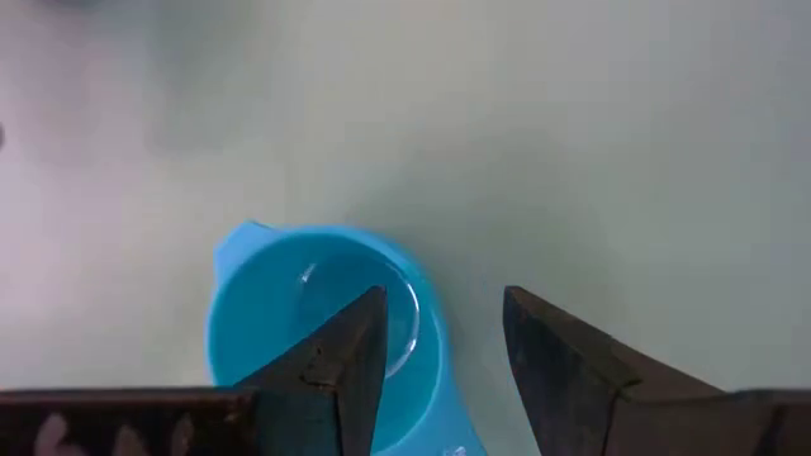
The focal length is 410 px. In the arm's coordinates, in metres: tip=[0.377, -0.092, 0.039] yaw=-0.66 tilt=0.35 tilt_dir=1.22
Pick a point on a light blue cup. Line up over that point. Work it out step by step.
Light blue cup: pixel (294, 272)
Spot straight below the gripper: (450, 281)
Error right in the picture ≈ -0.056 m
Error up in the picture ≈ 0.004 m
Picture right, in the arm's axes = (cos(yaw), sin(yaw)) = (cos(-0.66), sin(-0.66)) = (0.790, -0.613)
Picture up, in the arm's axes = (-sin(yaw), cos(yaw)) = (0.613, 0.790)
Move = error right × picture right + error up × picture up = -0.056 × (0.790, -0.613) + 0.004 × (0.613, 0.790) = (-0.042, 0.037) m
Target = tip + move = (0.377, -0.092) + (-0.042, 0.037) = (0.335, -0.055) m
Distance to move = √((-0.042)² + 0.037²) = 0.056 m
Lined up to begin with (within 0.02 m)? 0.056 ≥ 0.02, so no
